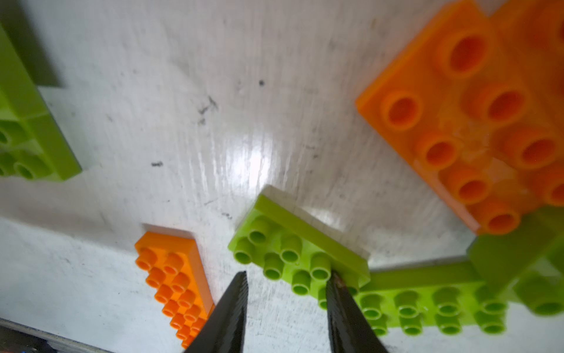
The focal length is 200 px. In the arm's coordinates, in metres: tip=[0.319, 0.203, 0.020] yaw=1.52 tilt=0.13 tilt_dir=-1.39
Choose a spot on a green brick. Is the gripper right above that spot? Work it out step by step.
Green brick: at (293, 259)
Where the gripper would land: (286, 276)
Error right in the picture ≈ 0.003 m
Error up in the picture ≈ 0.016 m
Picture right, in the arm's axes = (cos(yaw), sin(yaw)) = (cos(1.52), sin(1.52)) = (0.051, 0.999)
Picture up, in the arm's axes = (-sin(yaw), cos(yaw)) = (-0.999, 0.051)
Move = error right × picture right + error up × picture up = 0.003 × (0.051, 0.999) + 0.016 × (-0.999, 0.051) = (-0.016, 0.004) m
New position = tip + move = (0.319, 0.203) + (-0.016, 0.004) = (0.303, 0.207) m
Distance to move = √((-0.016)² + 0.004²) = 0.016 m
Lined up (within 0.02 m)? 0.016 < 0.02, so yes
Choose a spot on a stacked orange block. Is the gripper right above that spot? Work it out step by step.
Stacked orange block: at (476, 122)
Where the gripper would land: (286, 276)
Error right in the picture ≈ 0.054 m
Error up in the picture ≈ 0.075 m
Picture right, in the arm's axes = (cos(yaw), sin(yaw)) = (cos(1.52), sin(1.52)) = (0.051, 0.999)
Picture up, in the arm's axes = (-sin(yaw), cos(yaw)) = (-0.999, 0.051)
Move = error right × picture right + error up × picture up = 0.054 × (0.051, 0.999) + 0.075 × (-0.999, 0.051) = (-0.072, 0.058) m
New position = tip + move = (0.319, 0.203) + (-0.072, 0.058) = (0.247, 0.261) m
Distance to move = √((-0.072)² + 0.058²) = 0.092 m
Lined up (within 0.02 m)? 0.092 ≥ 0.02, so no
